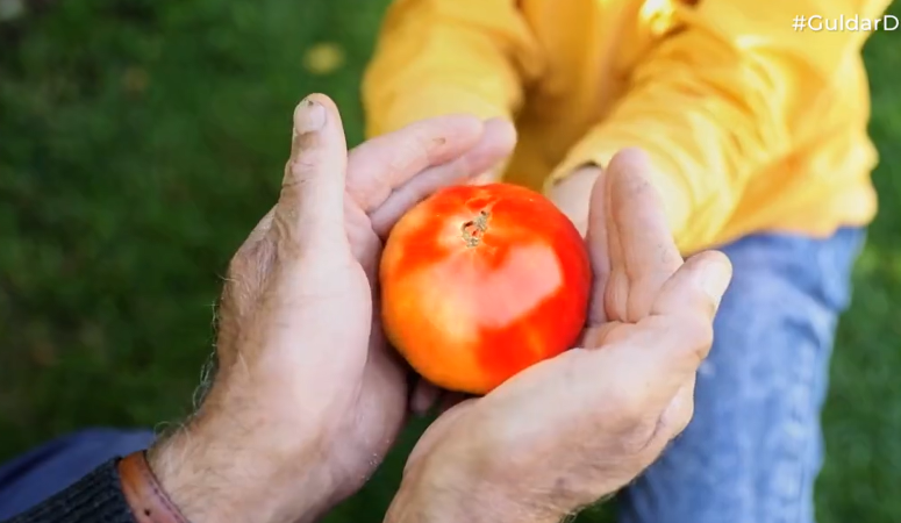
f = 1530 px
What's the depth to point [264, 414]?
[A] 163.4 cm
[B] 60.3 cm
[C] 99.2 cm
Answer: [B]
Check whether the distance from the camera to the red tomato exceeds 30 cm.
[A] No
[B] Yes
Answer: [B]
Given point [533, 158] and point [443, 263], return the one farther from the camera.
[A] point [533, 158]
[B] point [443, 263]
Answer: [A]
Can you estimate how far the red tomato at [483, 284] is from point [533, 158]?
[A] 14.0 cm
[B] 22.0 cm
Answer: [B]
